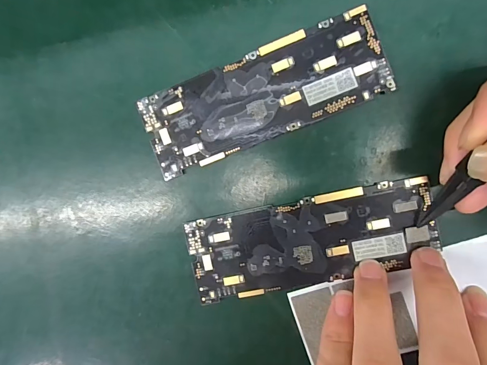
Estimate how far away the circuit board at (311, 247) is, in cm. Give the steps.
Endpoints: (193, 270), (434, 223)
Real size ≈ 12.6 cm
Size in the image = √((434 − 193)² + (270 − 223)²) = 246 px
Focal length ≈ 330 px
Distance from the camera = focal length × real size ÷ size in the image = 330 × 12.6 ÷ 246 = 16.9 cm
